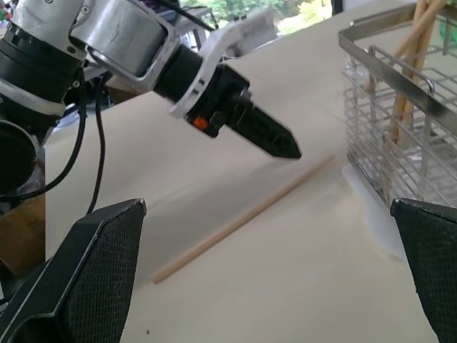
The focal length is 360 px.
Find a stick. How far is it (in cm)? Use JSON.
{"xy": [210, 242], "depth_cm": 33.9}
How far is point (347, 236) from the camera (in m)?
0.305
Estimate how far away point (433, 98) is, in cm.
18.5
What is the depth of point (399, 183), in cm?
27.9
